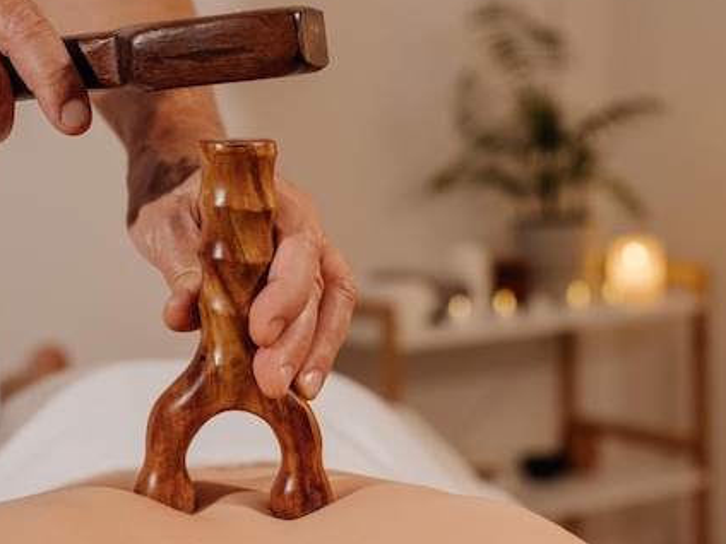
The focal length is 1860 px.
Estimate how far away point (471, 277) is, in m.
2.762
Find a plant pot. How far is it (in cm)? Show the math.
Location: (559, 255)
Endpoints: (521, 255), (596, 255)
Span in pixels = 596 − 521 = 75 px
True span ≈ 11.6 cm
Distance from the camera = focal length × true span / span in pixels = 1860 × 11.6 / 75 = 287.7 cm
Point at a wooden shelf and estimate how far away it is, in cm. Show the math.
Location: (519, 322)
Endpoints: (348, 339), (701, 305)
Span in pixels = √((701 − 348)² + (339 − 305)²) = 355 px
True span ≈ 52.6 cm
Distance from the camera = focal length × true span / span in pixels = 1860 × 52.6 / 355 = 275.6 cm
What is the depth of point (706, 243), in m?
3.045
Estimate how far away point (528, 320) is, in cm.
276.3
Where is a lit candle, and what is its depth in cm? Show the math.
Location: (634, 269)
Endpoints: (625, 301), (644, 236)
Span in pixels = √((644 − 625)² + (301 − 236)²) = 68 px
True span ≈ 10.8 cm
Distance from the camera = focal length × true span / span in pixels = 1860 × 10.8 / 68 = 295.4 cm
